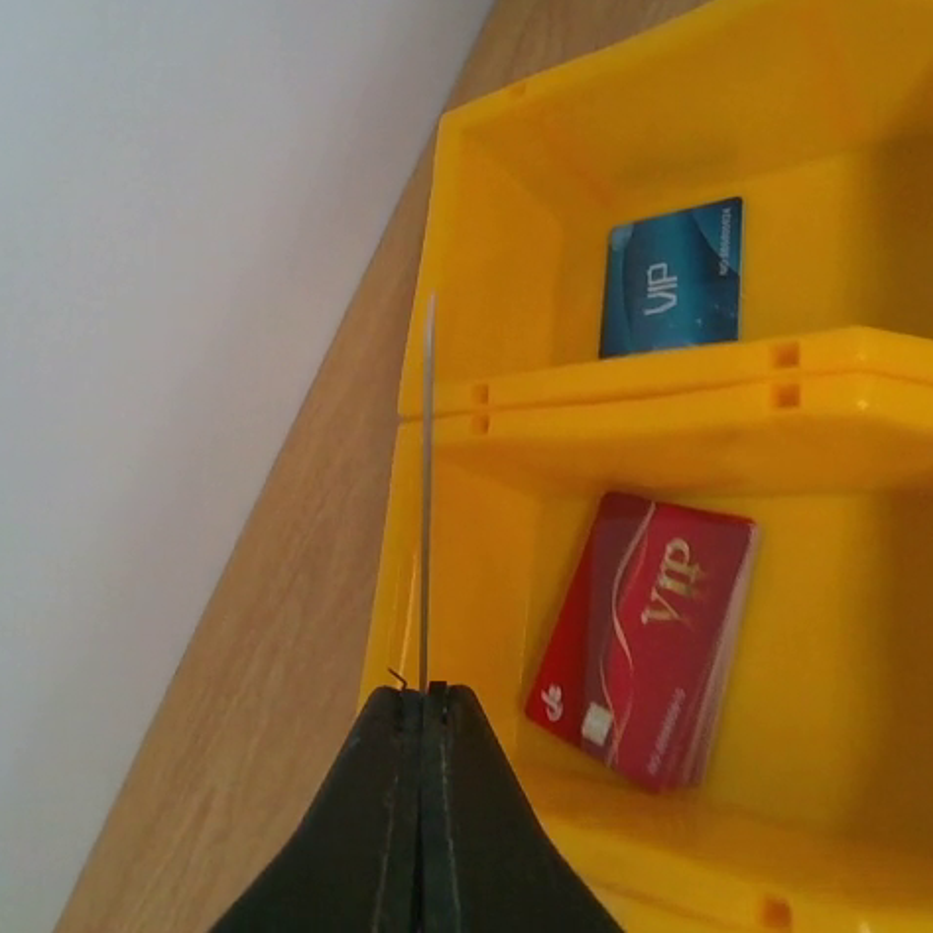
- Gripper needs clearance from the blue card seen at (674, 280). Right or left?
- Left
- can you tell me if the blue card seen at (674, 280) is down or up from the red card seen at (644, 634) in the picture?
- Up
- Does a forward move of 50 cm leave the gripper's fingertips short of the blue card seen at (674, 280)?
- No
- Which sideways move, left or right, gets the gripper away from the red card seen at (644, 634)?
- Left
